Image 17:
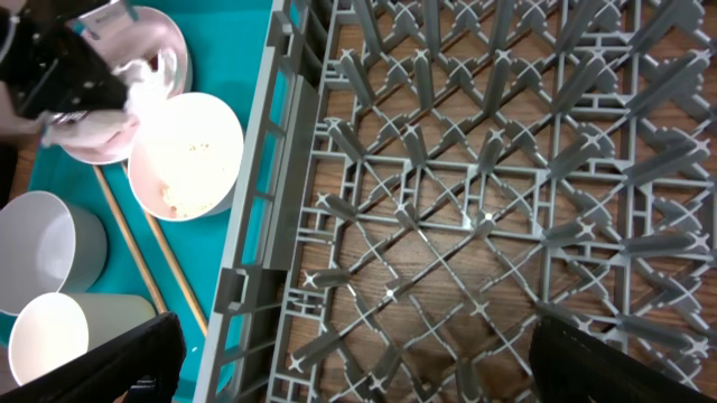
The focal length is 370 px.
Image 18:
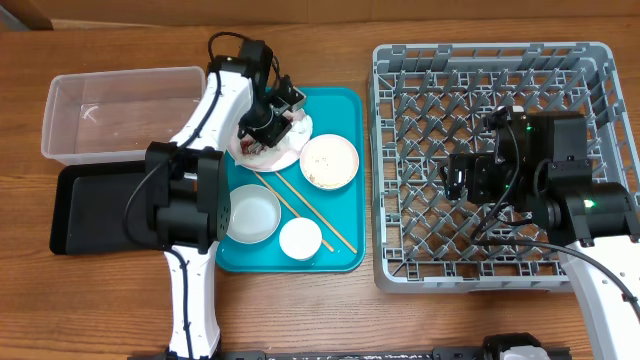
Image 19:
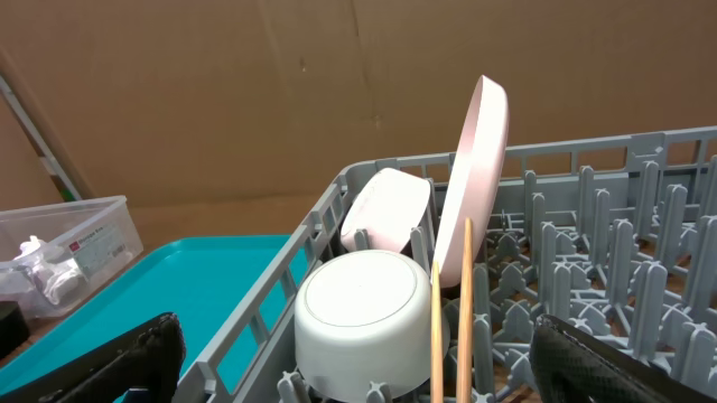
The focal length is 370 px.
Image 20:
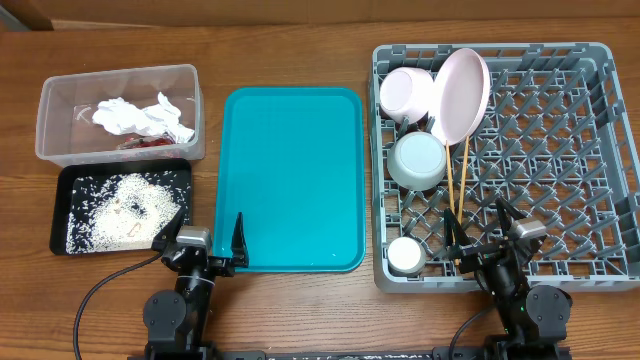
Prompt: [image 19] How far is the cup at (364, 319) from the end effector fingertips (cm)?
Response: It's 14.0 cm.

